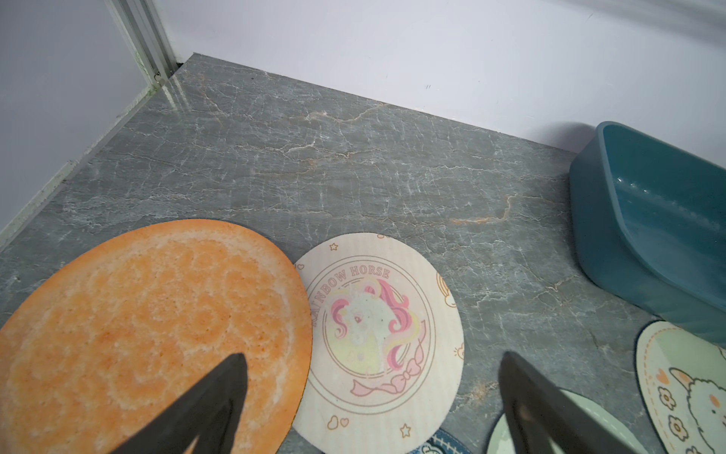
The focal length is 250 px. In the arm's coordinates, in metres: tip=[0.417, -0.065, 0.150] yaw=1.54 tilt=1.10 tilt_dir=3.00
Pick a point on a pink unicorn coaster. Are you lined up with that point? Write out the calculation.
Pink unicorn coaster: pixel (387, 364)
Spot straight below the gripper: (331, 393)
Gap right in the picture ≈ 0.045 m
Gap up in the picture ≈ 0.020 m
Picture right, in the arm's axes = (cos(yaw), sin(yaw)) = (cos(1.54), sin(1.54)) = (0.031, 1.000)
Picture up, in the arm's axes = (-sin(yaw), cos(yaw)) = (-1.000, 0.031)
Move = gap right · picture right + gap up · picture up = 0.045 · (0.031, 1.000) + 0.020 · (-1.000, 0.031) = (-0.019, 0.046) m
Goal = tip + move = (0.417, -0.065) + (-0.019, 0.046) = (0.398, -0.019) m
Distance to move = √((-0.019)² + 0.046²) = 0.050 m
Lined up (within 0.02 m)? 0.050 ≥ 0.02, so no
